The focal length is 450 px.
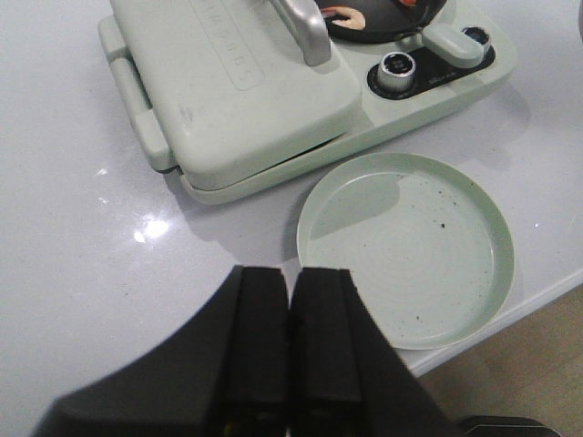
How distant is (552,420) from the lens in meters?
1.02

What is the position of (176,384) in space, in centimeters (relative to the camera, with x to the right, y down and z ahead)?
(-1.8, 2.8, 6.8)

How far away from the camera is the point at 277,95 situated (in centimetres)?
36.6

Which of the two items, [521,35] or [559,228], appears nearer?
[559,228]

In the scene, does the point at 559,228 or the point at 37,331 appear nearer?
the point at 37,331

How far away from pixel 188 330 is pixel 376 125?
0.34 metres

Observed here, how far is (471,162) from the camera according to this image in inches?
17.73

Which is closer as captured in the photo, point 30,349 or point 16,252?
point 30,349

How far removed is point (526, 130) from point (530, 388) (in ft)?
2.78

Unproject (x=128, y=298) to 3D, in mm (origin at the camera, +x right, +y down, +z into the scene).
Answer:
(-142, 87, 390)

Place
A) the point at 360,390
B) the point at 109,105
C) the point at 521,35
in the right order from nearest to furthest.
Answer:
the point at 360,390 → the point at 109,105 → the point at 521,35

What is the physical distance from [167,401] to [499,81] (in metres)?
0.45

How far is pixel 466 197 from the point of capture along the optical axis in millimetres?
420

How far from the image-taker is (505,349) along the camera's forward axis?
110.4 cm

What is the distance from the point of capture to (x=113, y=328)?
0.38 metres

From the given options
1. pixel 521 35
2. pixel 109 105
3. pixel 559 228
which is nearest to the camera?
pixel 559 228

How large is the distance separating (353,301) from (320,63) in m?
0.31

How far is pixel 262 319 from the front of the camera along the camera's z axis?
0.09 m

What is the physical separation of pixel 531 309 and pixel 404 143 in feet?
0.63

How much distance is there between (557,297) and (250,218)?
27.8cm

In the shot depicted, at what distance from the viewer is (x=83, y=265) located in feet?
1.33

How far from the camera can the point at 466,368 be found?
42.67 inches

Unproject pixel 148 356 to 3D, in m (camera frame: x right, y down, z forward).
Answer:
(-0.024, 0.026, 0.075)
